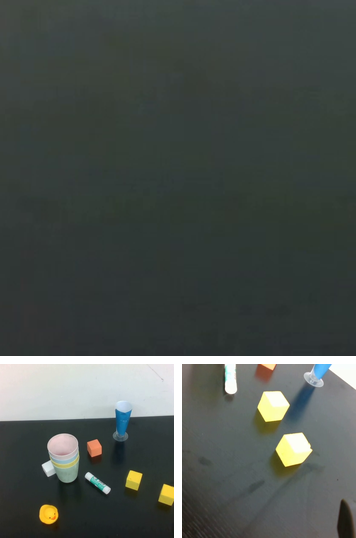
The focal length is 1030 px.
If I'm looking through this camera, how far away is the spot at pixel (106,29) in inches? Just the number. 14.0
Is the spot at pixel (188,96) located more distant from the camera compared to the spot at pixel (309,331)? yes
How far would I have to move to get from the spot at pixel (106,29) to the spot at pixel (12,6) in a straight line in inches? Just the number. 1.4
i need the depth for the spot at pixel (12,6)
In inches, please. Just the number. 14.4
